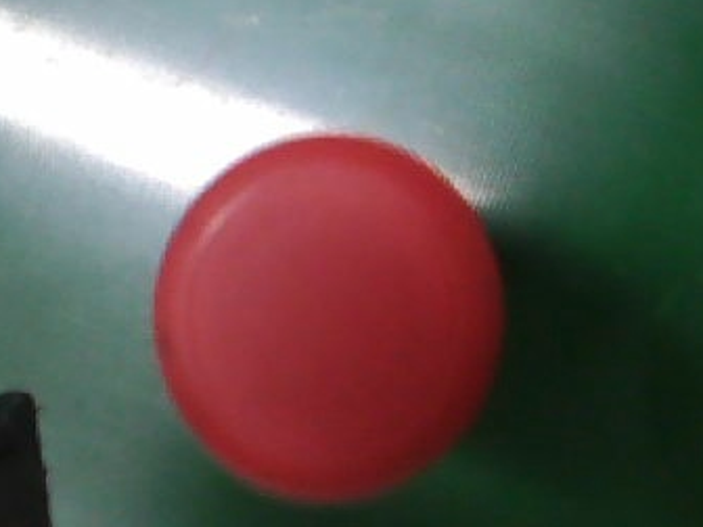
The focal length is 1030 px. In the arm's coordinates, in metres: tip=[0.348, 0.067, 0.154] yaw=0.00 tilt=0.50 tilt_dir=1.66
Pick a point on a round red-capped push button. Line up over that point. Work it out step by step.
Round red-capped push button: at (331, 304)
Spot straight below the gripper: (412, 468)
Offset right in the picture ≈ -0.008 m
Offset up in the picture ≈ 0.019 m
Picture right, in the arm's axes = (cos(yaw), sin(yaw)) = (cos(0.00), sin(0.00)) = (1.000, 0.000)
Picture up, in the arm's axes = (-sin(yaw), cos(yaw)) = (0.000, 1.000)
Move = offset right × picture right + offset up × picture up = -0.008 × (1.000, 0.000) + 0.019 × (0.000, 1.000) = (-0.008, 0.019) m
Goal = tip + move = (0.348, 0.067) + (-0.008, 0.019) = (0.340, 0.086) m
Length of the move = √((-0.008)² + 0.019²) = 0.021 m
Lined up before moving (within 0.02 m)? 0.021 ≥ 0.02, so no
